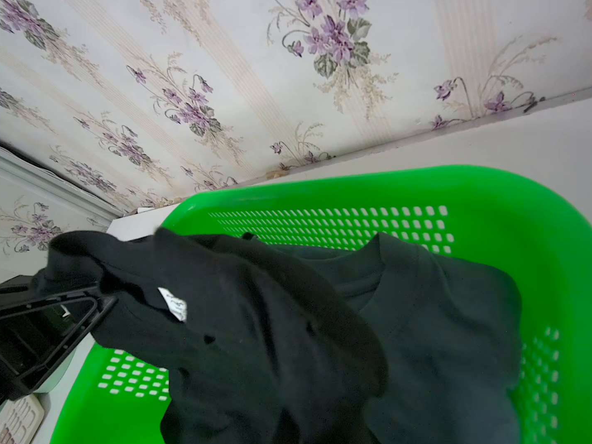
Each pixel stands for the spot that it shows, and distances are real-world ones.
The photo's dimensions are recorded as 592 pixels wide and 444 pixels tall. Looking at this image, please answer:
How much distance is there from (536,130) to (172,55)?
385mm

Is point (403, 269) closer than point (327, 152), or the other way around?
point (403, 269)

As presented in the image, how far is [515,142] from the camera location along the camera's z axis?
22.9 cm

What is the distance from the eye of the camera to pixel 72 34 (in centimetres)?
35.5

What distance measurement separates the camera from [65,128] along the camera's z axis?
536 millimetres

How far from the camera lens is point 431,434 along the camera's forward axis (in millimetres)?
155

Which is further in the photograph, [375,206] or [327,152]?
[327,152]

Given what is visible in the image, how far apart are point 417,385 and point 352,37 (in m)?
0.28

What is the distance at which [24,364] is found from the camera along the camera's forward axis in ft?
0.65

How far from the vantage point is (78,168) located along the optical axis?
66.2 cm

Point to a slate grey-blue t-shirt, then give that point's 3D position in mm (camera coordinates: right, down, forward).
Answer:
[451,338], at (90, 63, 155)

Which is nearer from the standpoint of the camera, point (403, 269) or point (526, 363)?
point (526, 363)

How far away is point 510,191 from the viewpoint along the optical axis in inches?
4.80

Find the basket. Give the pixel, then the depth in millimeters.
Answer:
(559, 238), 103 millimeters

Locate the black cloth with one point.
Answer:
[259,338]

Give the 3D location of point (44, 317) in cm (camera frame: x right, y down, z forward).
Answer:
(-17.6, 6.2, 20.8)

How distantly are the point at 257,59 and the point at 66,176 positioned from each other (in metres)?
0.66

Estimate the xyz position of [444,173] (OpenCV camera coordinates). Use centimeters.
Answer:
(8.1, -2.5, 14.5)

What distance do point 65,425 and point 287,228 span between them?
0.843ft

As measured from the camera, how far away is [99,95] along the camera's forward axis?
0.44 meters
